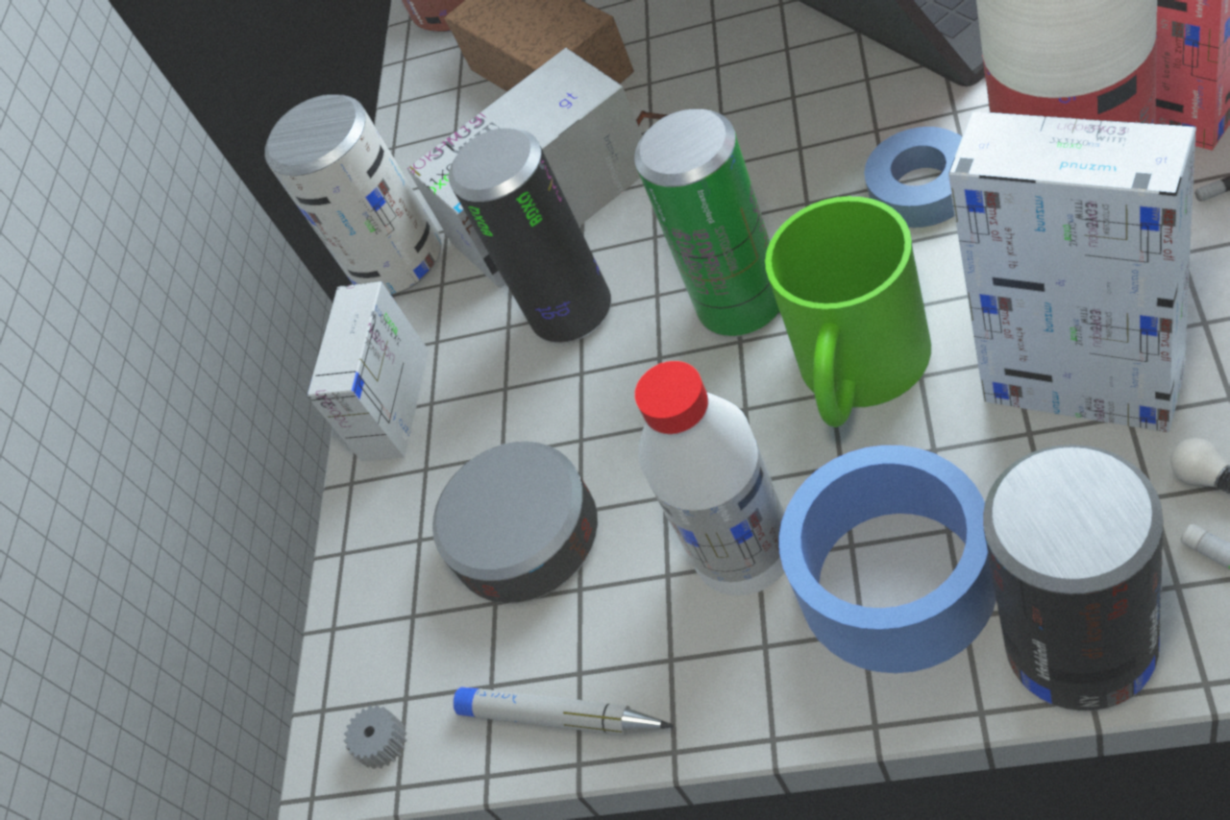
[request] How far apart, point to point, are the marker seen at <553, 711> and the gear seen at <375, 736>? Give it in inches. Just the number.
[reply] 3.7
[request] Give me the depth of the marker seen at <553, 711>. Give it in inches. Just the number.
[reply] 26.0
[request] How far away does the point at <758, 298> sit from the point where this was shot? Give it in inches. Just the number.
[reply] 29.5
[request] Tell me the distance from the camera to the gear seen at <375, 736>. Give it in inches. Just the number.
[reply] 26.8
